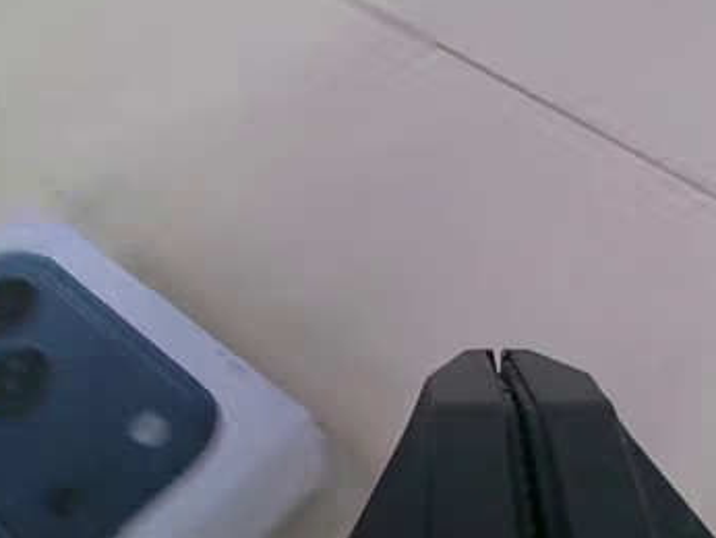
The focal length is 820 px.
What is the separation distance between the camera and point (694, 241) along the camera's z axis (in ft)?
0.684

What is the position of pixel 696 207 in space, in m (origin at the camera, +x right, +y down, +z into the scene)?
(0.092, -0.017, 0.215)

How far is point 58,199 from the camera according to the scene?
0.234 meters

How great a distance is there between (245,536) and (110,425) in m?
0.032

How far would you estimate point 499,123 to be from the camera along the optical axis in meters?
0.242

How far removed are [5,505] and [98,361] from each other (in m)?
0.031

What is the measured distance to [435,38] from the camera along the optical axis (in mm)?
269

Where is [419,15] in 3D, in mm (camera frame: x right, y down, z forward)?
(21, -84, 277)

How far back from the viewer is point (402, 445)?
7.4 centimetres

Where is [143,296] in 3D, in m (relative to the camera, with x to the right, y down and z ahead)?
(-0.043, 0.006, 0.171)

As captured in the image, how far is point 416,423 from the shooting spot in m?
0.075

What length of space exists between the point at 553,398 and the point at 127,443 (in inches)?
3.83

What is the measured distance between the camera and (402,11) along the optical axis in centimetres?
27.9

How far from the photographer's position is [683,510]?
65 mm

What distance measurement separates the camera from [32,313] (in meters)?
0.169

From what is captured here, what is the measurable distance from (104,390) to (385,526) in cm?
10.4
